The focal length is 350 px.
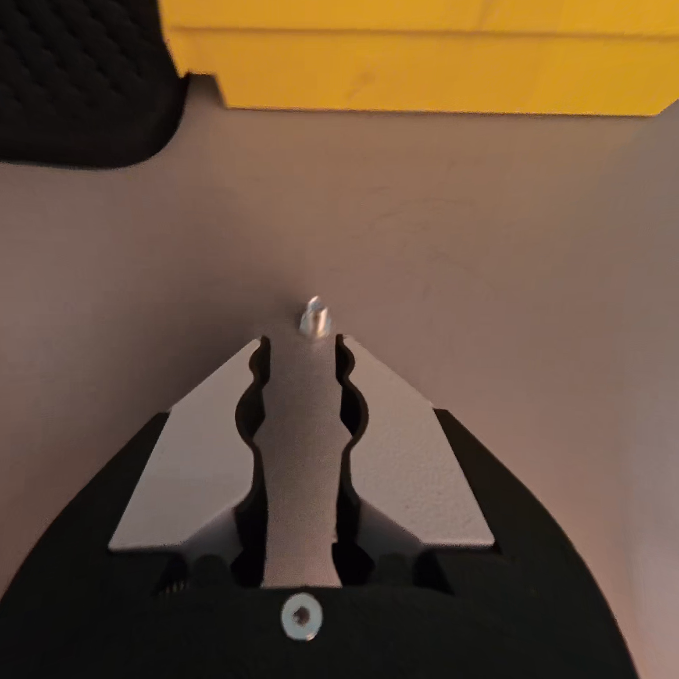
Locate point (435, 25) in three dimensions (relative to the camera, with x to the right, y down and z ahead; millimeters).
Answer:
(42, -144, 184)

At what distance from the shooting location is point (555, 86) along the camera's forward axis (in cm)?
22.4

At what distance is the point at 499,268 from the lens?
0.728ft

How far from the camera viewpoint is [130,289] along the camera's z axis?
19.7cm

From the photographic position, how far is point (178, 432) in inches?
3.23

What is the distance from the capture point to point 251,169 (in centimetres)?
22.1

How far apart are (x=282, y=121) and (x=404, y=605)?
0.254m

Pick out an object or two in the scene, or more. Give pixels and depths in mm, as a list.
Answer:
- bolt (314,323): 188 mm

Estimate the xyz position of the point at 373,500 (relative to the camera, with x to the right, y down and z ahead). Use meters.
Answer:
(0.006, 0.033, 0.069)

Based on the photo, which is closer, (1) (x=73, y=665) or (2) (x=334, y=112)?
(1) (x=73, y=665)

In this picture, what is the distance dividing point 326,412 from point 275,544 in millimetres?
74

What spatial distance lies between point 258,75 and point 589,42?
0.165 meters

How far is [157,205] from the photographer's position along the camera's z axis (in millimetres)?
210

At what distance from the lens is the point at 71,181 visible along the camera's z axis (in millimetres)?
208

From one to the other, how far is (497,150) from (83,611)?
0.920ft

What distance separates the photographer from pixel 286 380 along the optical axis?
0.195 meters

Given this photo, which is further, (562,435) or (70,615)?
(562,435)

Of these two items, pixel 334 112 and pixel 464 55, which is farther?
pixel 334 112
